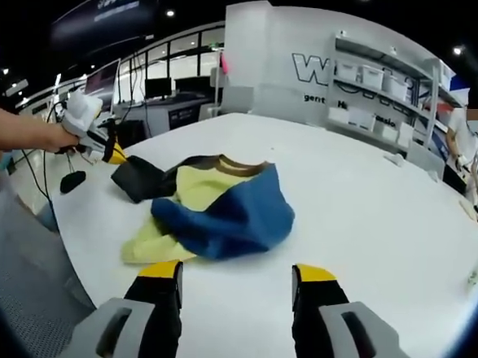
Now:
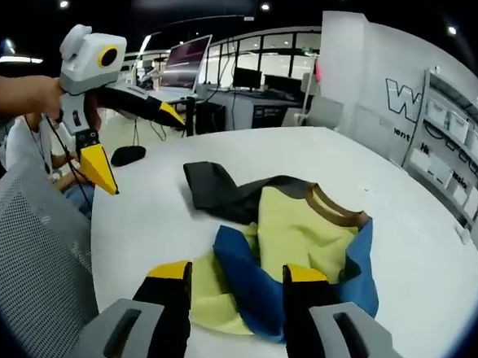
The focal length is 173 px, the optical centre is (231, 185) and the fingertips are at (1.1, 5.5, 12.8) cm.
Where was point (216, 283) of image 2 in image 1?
[158, 231]
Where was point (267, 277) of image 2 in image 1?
[190, 213]
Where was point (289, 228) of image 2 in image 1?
[204, 189]
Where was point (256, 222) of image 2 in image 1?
[177, 191]
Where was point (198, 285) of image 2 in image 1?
[143, 237]
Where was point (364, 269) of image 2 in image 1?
[272, 197]
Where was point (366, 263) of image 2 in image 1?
[275, 194]
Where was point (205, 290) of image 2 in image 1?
[150, 236]
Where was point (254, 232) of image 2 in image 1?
[178, 197]
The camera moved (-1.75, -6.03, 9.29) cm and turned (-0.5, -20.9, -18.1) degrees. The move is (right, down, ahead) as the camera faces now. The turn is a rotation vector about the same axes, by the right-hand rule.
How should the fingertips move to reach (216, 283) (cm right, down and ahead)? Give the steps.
In image 1: (158, 231)
Lens distortion: too large to triangulate
Depth by eye ≈ 16.3 cm
Right of the camera ≈ -1.7 cm
Down from the camera ≈ 10.5 cm
From the fingertips = (right, down, depth) − fingertips = (-1.7, 10.5, 16.3) − (1.1, 5.5, 12.8) = (-2.8, 5.0, 3.5) cm
Between the fingers? no
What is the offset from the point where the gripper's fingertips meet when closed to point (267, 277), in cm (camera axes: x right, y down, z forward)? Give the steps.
In image 1: (190, 213)
Lens distortion: too large to triangulate
Depth by eye ≈ 13.4 cm
Right of the camera ≈ 3.1 cm
Down from the camera ≈ 8.1 cm
From the fingertips = (right, down, depth) − fingertips = (3.1, 8.1, 13.4) − (1.1, 5.5, 12.8) = (2.0, 2.6, 0.6) cm
Between the fingers? no
